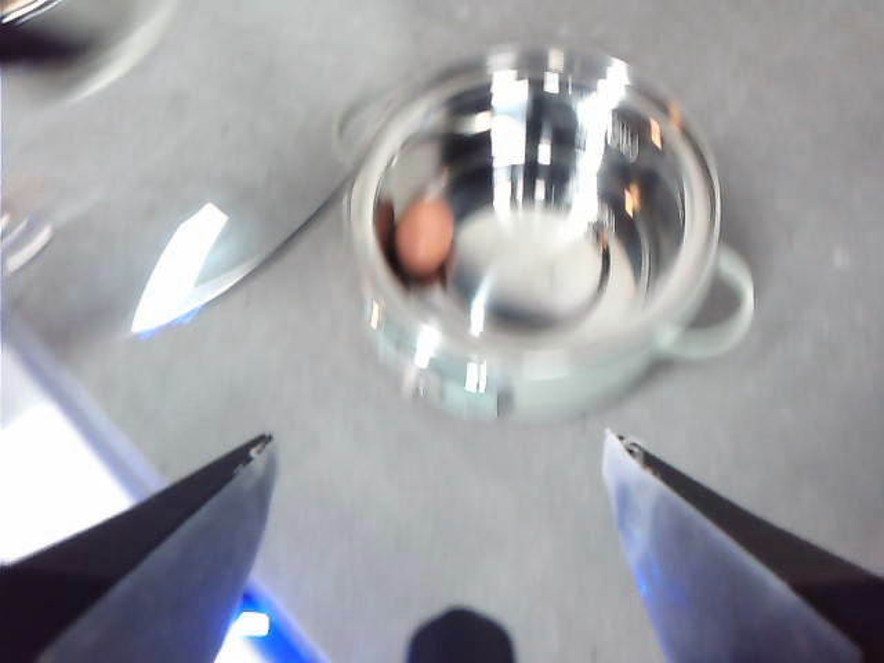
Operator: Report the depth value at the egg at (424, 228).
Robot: About 44.6 centimeters.
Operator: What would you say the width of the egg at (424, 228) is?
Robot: About 4.2 centimeters.
